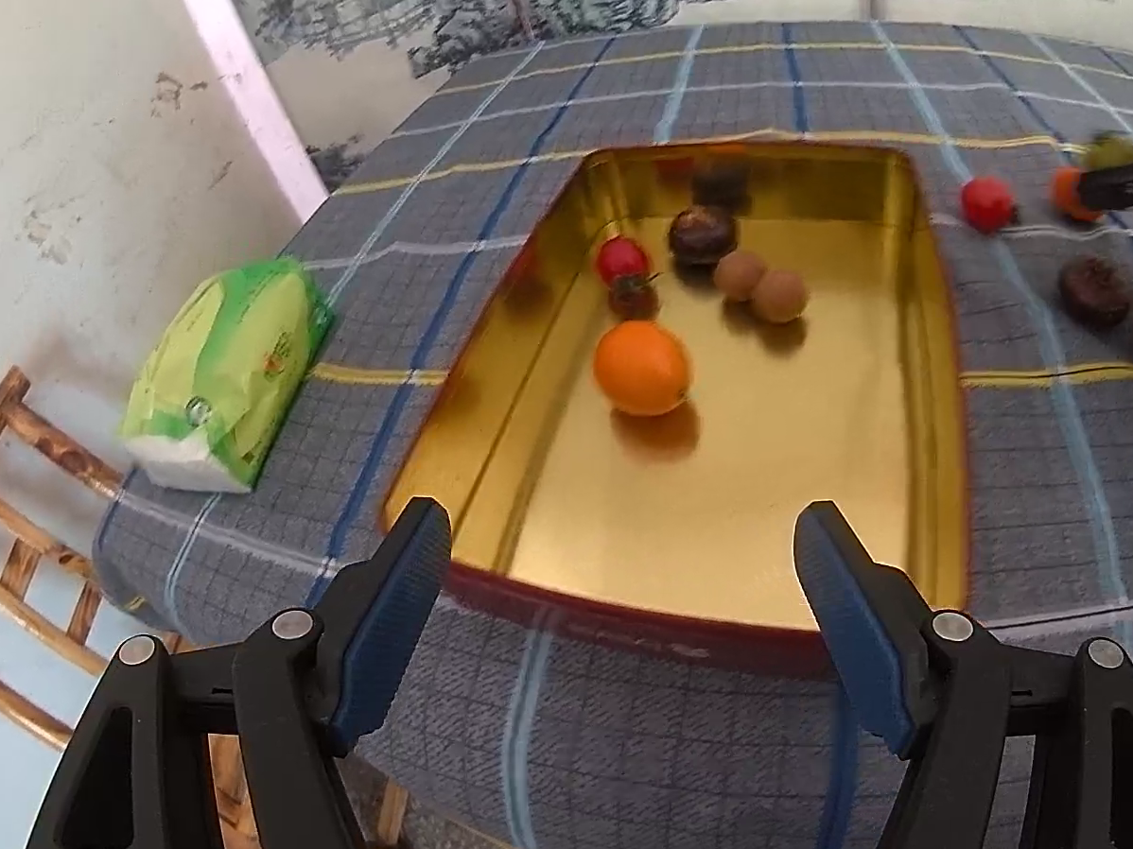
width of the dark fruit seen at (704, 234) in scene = 3.5 cm
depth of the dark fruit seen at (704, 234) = 28.2 cm
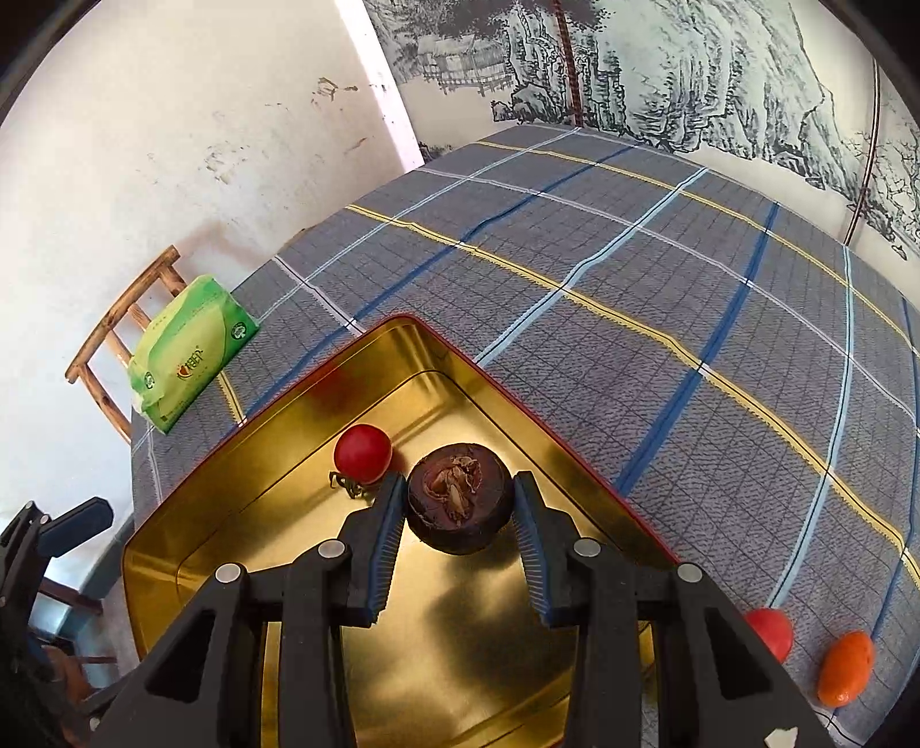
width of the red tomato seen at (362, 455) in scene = 2.7 cm
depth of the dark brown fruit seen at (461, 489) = 10.8 cm
